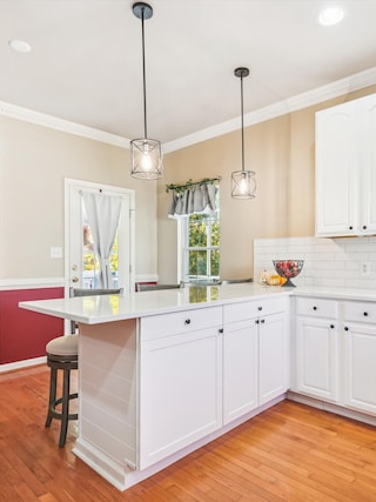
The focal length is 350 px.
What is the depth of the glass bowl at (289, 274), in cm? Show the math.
Opposite edges: (272, 261), (304, 261)
Physical size ≈ 28.9 cm
Size in pixels = 304 - 272 = 32 px
Depth = focal length · physical size / size in pixels = 350 · 28.9 / 32 = 316.1 cm
